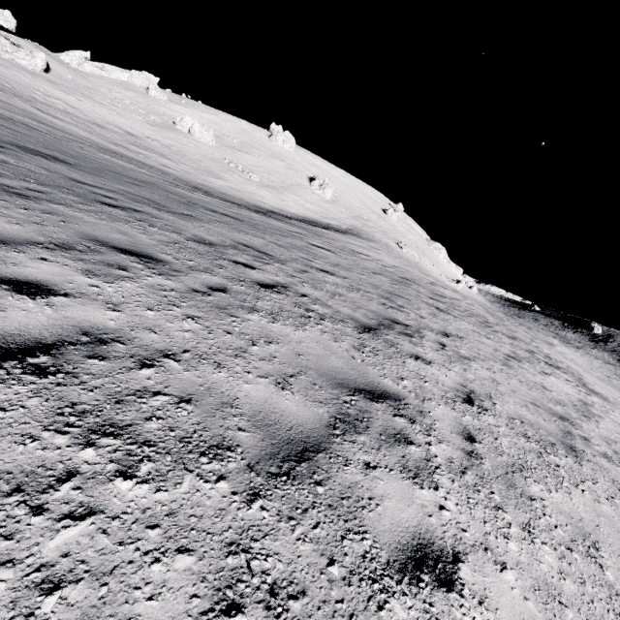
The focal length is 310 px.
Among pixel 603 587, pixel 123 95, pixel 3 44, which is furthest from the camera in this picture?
pixel 123 95

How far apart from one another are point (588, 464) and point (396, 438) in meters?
4.46

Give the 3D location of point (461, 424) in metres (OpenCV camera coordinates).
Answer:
(2.09, 1.59, 4.28)

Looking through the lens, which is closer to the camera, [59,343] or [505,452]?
[59,343]

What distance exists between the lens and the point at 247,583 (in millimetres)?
1568

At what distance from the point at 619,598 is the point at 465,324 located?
1080 cm

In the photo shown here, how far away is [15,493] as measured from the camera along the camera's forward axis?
4.91 feet

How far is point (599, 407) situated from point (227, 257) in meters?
13.7

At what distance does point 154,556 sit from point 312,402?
6.22 feet

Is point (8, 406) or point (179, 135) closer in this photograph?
point (8, 406)

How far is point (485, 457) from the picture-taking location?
3787 mm

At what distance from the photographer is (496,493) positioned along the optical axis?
10.6 feet

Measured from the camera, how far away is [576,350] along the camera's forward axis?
57.3m

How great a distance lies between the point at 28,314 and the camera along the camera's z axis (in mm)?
2637

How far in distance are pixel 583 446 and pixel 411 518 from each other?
231 inches

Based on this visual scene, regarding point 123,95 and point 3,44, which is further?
point 123,95

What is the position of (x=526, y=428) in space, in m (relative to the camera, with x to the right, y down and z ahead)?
(3.74, 2.05, 5.36)

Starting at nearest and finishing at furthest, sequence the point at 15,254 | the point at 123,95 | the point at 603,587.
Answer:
the point at 603,587 → the point at 15,254 → the point at 123,95

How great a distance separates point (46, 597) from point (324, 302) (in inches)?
227

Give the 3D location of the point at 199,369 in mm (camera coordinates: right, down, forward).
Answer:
(-1048, 563, 2930)

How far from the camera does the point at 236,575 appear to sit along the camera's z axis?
62.1 inches

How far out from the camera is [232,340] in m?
3.67

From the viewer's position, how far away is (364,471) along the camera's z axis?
2.64m
